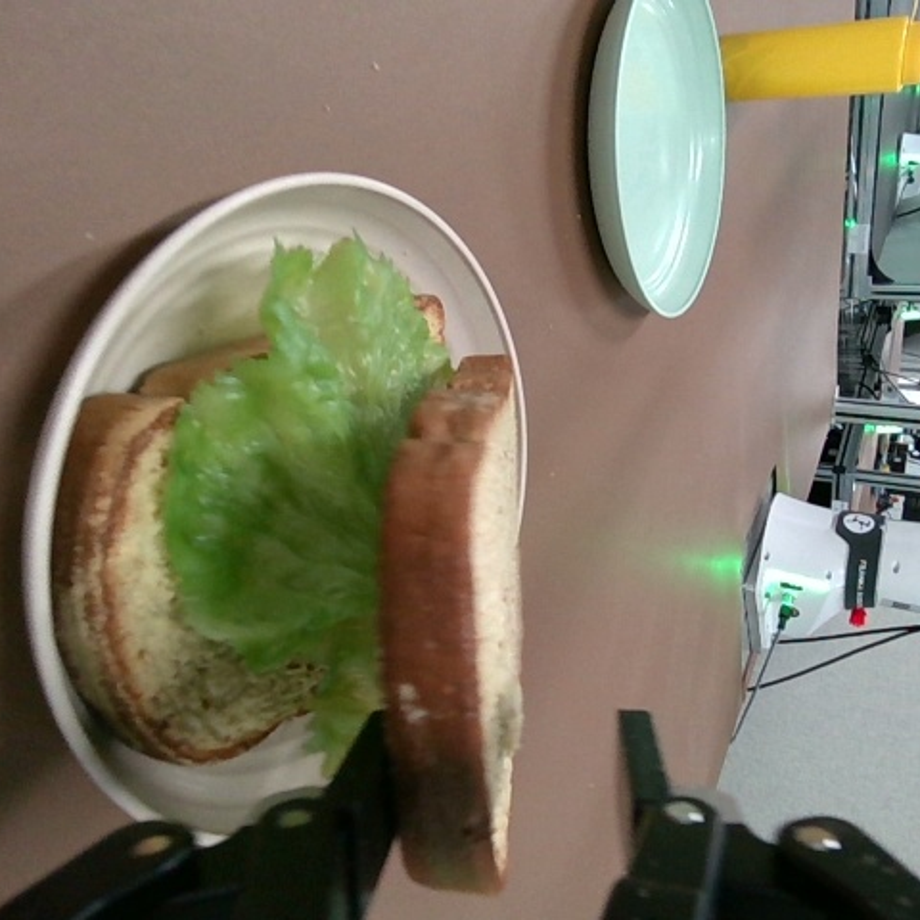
[INFO] the plate near (192, 296) lateral displacement: 85 mm left
[INFO] fingertips to the bread slice near (175, 690) along approach axis: 17 mm
[INFO] the bread slice near (175, 690) L/R: Left
